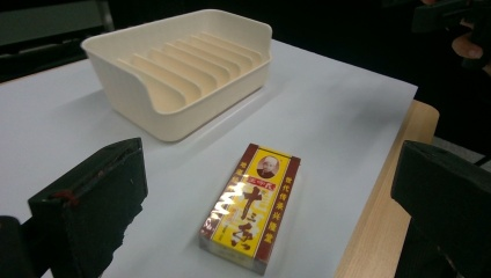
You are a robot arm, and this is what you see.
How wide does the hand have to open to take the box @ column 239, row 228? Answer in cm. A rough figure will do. roughly 6 cm
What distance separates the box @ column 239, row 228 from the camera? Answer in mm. Close to 204 mm.
